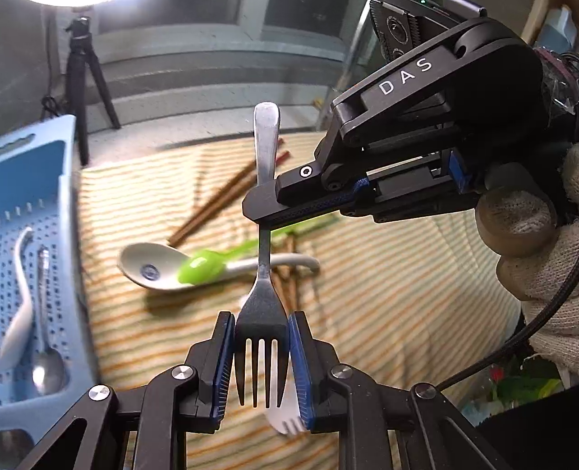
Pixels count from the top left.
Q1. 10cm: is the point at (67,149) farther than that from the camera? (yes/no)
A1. yes

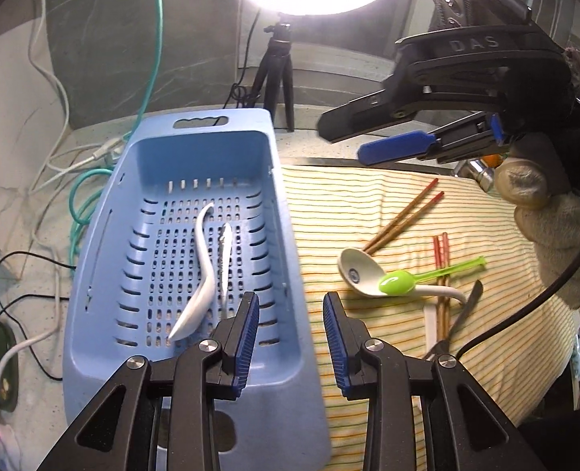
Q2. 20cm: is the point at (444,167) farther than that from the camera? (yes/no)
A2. yes

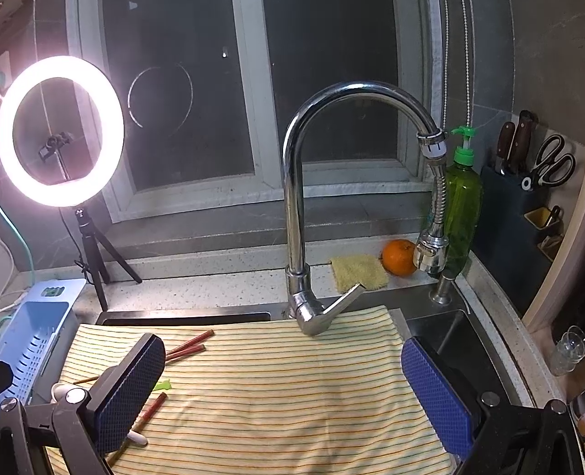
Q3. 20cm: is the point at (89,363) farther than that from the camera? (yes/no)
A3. yes

